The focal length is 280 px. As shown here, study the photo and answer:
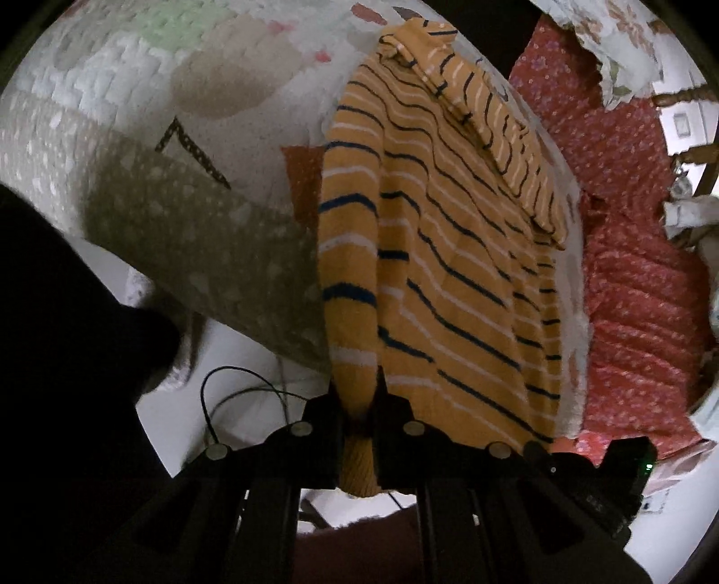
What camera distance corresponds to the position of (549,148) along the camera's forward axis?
0.487 metres

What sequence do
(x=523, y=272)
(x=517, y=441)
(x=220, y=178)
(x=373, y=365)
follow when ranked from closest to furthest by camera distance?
(x=373, y=365) → (x=220, y=178) → (x=517, y=441) → (x=523, y=272)

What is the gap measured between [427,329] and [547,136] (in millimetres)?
723

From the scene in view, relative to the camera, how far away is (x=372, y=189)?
0.435 feet

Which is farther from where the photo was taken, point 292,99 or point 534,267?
point 534,267

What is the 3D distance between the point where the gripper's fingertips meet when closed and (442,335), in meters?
0.073

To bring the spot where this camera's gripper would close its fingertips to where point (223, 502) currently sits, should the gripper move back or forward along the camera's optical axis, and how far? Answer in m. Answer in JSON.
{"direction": "back", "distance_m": 0.081}

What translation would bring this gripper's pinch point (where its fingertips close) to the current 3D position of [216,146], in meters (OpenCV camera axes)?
(-0.086, -0.130, 0.005)

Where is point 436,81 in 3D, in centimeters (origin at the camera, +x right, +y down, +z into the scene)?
(8.2, -22.9, 21.2)

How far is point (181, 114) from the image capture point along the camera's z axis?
0.120 m

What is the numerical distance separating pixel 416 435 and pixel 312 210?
14.3cm

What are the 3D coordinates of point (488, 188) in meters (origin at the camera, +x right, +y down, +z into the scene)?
(0.140, -0.121, 0.255)

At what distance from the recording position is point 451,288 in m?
0.189

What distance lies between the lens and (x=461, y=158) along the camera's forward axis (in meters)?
0.233

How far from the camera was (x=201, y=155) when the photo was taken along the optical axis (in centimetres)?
13.1

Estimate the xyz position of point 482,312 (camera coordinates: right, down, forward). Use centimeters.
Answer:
(10.1, 0.9, 20.7)

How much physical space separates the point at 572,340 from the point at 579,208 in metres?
0.443

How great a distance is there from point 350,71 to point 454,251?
19.3 centimetres

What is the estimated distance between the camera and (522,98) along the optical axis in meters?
0.463

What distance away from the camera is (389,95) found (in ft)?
0.603

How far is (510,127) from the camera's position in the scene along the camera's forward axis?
0.906 ft

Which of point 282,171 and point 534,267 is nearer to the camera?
point 282,171

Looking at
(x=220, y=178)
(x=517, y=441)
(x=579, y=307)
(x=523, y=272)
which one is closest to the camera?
(x=220, y=178)

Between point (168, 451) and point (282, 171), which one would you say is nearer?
point (282, 171)

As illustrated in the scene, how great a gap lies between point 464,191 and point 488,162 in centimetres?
9.4

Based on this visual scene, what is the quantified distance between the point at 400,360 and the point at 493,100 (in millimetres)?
354

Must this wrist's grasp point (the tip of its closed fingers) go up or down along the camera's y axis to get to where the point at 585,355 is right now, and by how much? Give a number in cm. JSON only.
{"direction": "down", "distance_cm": 9.5}
